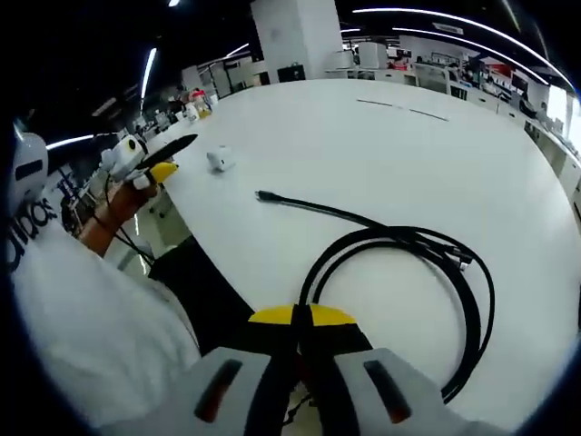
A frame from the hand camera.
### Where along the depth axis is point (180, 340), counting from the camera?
19.9 cm

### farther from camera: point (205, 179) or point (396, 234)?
Point (205, 179)

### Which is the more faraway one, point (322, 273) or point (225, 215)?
Point (225, 215)

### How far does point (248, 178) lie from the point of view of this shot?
27.2 cm

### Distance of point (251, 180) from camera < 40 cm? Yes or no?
Yes

